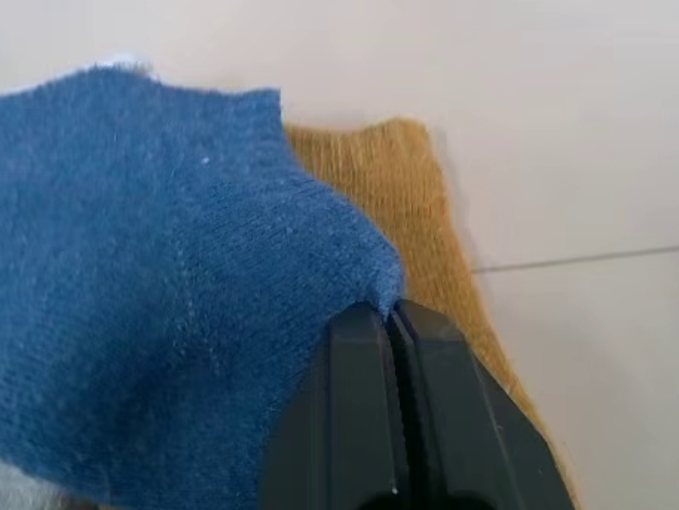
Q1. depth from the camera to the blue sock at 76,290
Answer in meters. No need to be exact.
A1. 0.10 meters

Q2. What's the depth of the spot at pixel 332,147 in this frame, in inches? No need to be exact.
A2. 5 inches

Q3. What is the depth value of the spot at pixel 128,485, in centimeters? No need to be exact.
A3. 9 centimeters

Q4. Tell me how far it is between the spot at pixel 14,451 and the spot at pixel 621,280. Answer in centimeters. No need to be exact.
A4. 11 centimeters

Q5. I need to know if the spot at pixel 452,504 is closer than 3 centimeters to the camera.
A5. no

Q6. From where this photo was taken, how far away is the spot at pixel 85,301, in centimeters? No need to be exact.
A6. 10 centimeters

